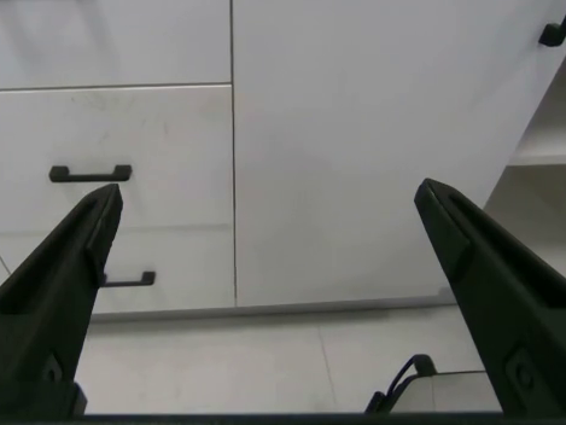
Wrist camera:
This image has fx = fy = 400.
Query: Which is closer to the camera if you compare the spot at (x=229, y=262) and the spot at (x=35, y=86)?
Result: spot at (x=35, y=86)
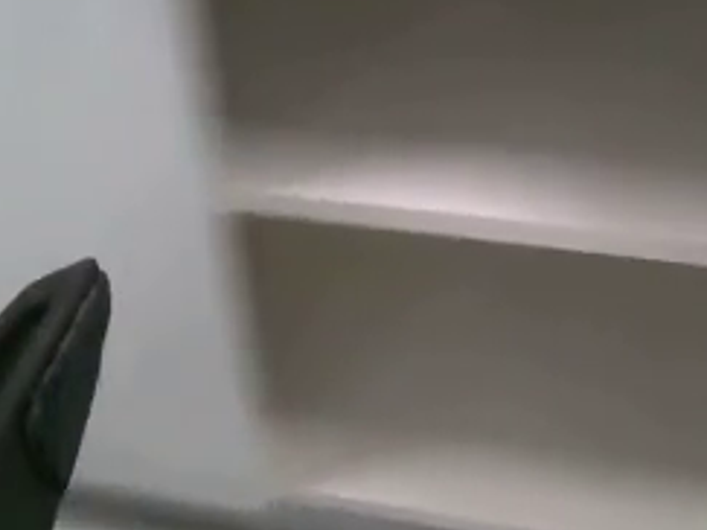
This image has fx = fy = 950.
Query: Which is closer to the camera if you compare the spot at (x=650, y=313) and the spot at (x=144, y=307)?
Result: spot at (x=144, y=307)
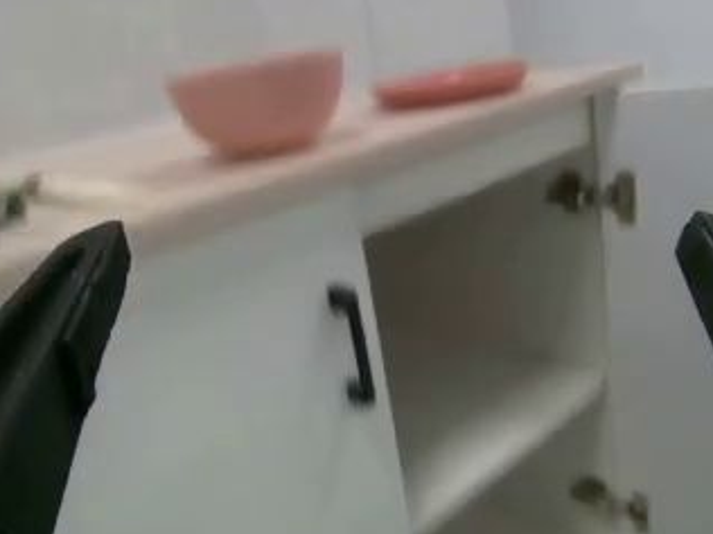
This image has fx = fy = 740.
Query: Which is closer to the camera if you compare the spot at (x=177, y=19) and the spot at (x=134, y=487)?
Result: spot at (x=134, y=487)
